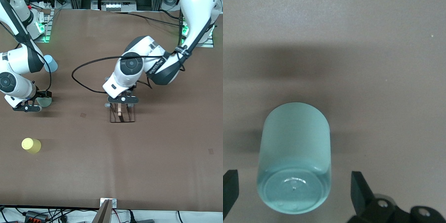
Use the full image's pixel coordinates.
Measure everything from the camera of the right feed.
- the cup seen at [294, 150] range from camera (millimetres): 137
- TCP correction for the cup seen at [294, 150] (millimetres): left: 0, up: 31
